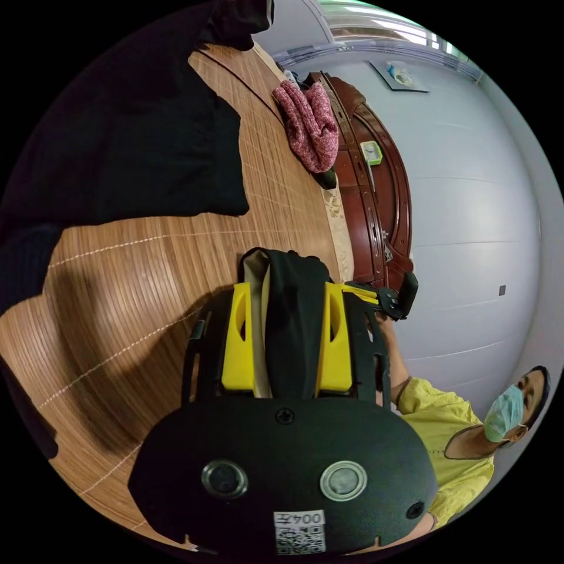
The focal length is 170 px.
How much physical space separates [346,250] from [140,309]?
3.566 feet

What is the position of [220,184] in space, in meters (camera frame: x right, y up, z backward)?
(-0.072, 0.116, -0.158)

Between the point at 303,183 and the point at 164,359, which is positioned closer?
the point at 164,359

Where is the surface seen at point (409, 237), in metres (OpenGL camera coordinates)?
(1.000, 0.403, -1.065)

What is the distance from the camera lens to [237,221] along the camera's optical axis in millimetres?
206

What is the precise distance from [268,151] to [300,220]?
20.3 cm

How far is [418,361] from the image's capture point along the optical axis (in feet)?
4.462

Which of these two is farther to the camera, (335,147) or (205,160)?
(335,147)

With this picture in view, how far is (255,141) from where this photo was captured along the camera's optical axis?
10.10 inches

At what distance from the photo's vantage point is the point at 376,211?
100.8 centimetres

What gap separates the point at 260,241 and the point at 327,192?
2.945ft

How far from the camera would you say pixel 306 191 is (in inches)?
22.35

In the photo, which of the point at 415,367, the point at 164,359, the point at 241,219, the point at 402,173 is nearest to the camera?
the point at 164,359

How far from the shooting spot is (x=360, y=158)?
0.916 metres

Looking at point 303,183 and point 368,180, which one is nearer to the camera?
point 303,183

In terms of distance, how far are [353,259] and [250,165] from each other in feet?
3.341

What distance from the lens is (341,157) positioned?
0.932 m

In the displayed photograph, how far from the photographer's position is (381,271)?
3.651 feet

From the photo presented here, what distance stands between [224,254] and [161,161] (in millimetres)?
119

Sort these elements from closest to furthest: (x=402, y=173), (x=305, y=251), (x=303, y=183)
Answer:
1. (x=305, y=251)
2. (x=303, y=183)
3. (x=402, y=173)

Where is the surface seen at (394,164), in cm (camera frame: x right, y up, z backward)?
(87.5, 97.0, -91.7)

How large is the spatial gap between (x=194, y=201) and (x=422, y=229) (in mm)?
1592

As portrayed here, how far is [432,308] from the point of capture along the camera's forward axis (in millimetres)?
1189
